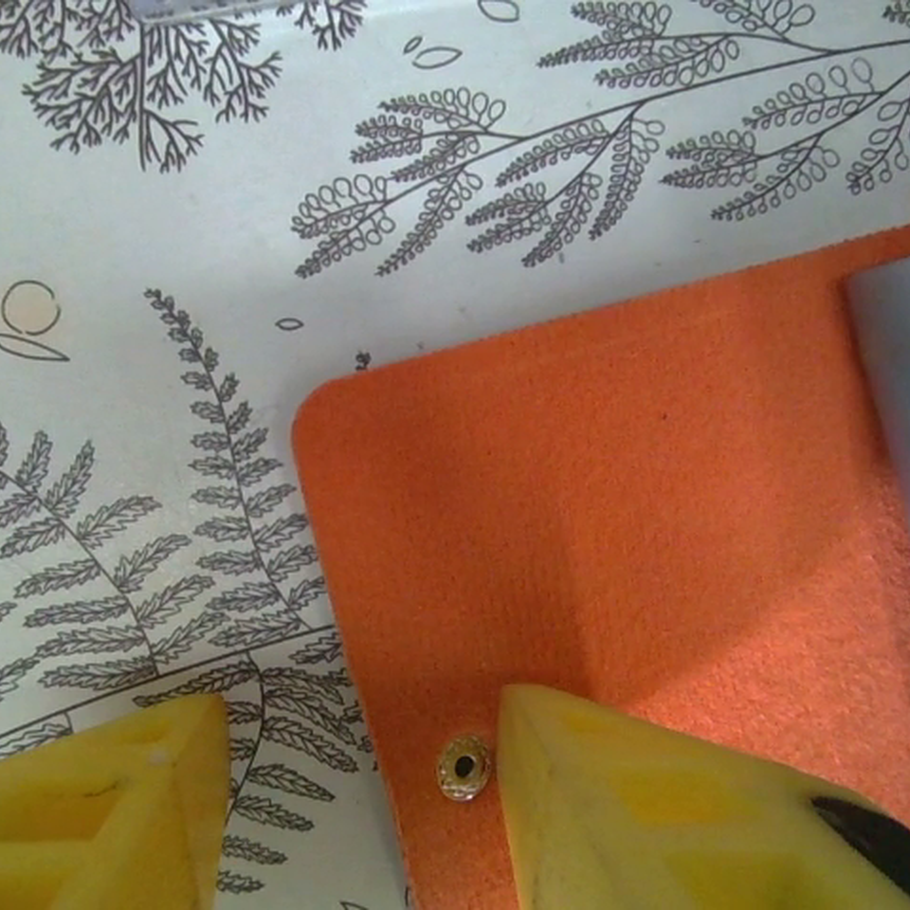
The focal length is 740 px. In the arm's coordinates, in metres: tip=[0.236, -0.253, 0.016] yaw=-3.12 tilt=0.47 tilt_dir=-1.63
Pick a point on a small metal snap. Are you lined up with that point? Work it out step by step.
Small metal snap: pixel (463, 768)
Where the gripper would land: (363, 726)
Error right in the picture ≈ 0.013 m
Error up in the picture ≈ -0.005 m
Picture right, in the arm's axes = (cos(yaw), sin(yaw)) = (cos(-3.12), sin(-3.12)) = (-1.000, -0.022)
Picture up, in the arm's axes = (-sin(yaw), cos(yaw)) = (0.022, -1.000)
Move = error right × picture right + error up × picture up = 0.013 × (-1.000, -0.022) + (-0.005) × (0.022, -1.000) = (-0.013, 0.005) m
Goal = tip + move = (0.236, -0.253) + (-0.013, 0.005) = (0.223, -0.248) m
Length of the move = √((-0.013)² + 0.005²) = 0.014 m
Lined up (within 0.02 m)? 0.014 < 0.02, so yes
